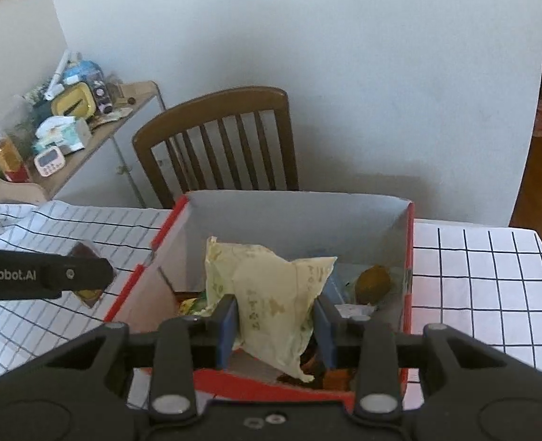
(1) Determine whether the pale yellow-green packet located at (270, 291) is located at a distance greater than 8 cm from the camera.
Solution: Yes
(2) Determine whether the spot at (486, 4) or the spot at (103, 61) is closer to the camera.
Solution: The spot at (486, 4)
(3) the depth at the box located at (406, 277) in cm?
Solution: 29.0 cm
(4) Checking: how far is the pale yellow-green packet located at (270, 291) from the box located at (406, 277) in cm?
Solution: 19.8 cm
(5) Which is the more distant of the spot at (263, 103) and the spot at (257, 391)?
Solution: The spot at (263, 103)
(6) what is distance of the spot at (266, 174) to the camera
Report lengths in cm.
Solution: 110.8 cm
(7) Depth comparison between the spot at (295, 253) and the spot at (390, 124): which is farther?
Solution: The spot at (390, 124)
